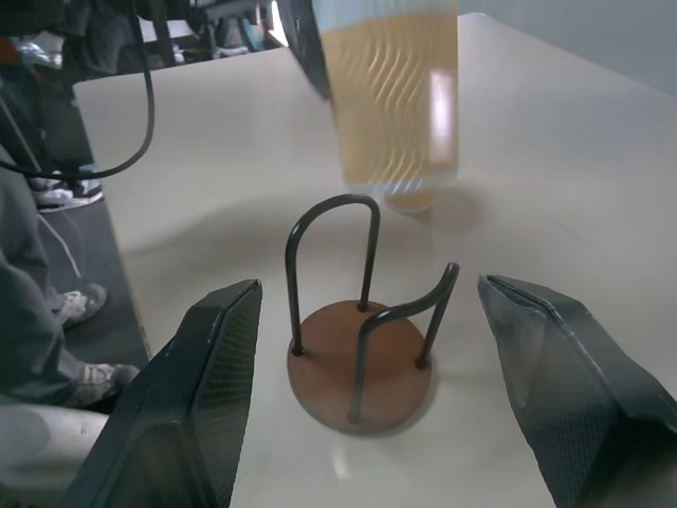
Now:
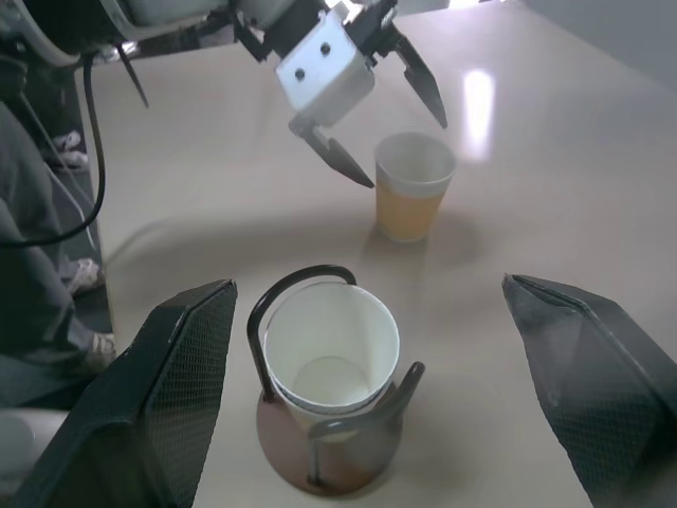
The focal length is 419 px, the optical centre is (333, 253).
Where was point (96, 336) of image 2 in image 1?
[87, 366]
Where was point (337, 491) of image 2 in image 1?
[376, 430]
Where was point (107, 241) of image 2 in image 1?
[119, 228]
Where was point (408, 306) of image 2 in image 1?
[421, 267]
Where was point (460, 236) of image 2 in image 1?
[460, 206]
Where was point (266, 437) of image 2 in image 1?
[298, 387]
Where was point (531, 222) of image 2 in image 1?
[524, 192]
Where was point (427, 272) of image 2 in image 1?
[434, 237]
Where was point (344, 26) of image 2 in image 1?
out of view
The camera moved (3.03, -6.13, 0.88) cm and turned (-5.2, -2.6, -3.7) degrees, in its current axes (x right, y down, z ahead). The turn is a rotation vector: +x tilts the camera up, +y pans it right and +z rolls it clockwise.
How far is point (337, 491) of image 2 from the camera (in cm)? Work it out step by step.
Same point in image 1: (376, 430)
Lens distortion: small
Without the rotation = (376, 430) rotated by (5.2, 2.6, 3.7) degrees = (384, 390)
Parallax in y = 390 - 491 = -101 px
Pixels from centre = 390 - 253 = 137 px
Depth = (focal length * move down - pixels from centre * move ahead) / parallax = (419 * (-6.13) - 137 * 0.88) / (-101) = (-2568.47 - 120.56) / (-101) = -2689.03 / (-101) = 26.6 cm
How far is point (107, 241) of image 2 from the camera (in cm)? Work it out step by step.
Same point in image 1: (119, 228)
Lens distortion: small
Without the rotation = (119, 228) rotated by (5.2, 2.6, 3.7) degrees = (144, 177)
Parallax in y = 177 - 241 = -64 px
Pixels from centre = 177 - 253 = -76 px
Depth = (focal length * move down - pixels from centre * move ahead) / parallax = (419 * (-6.13) - (-76) * 0.88) / (-64) = (-2568.47 - (-66.88)) / (-64) = -2501.59 / (-64) = 39.1 cm
